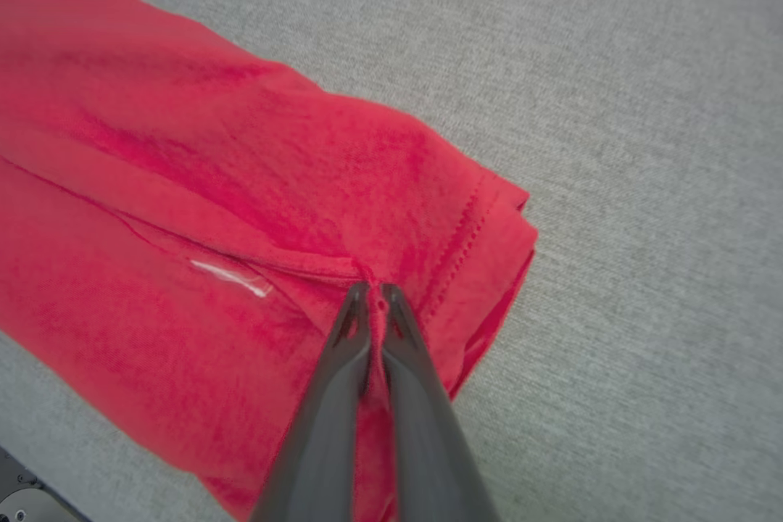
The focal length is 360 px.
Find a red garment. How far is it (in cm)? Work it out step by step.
Pixel: (188, 217)
Edge pixels: (60, 375), (268, 61)
Size in pixels = √((268 − 60)² + (375 − 61)²) = 377 px
Physical size ≈ 13.4 cm
Distance from the camera = focal length × physical size ÷ size in pixels = 360 × 13.4 ÷ 377 = 12.8 cm
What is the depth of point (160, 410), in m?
0.12
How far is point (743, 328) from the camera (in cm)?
10.6
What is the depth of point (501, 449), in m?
0.11
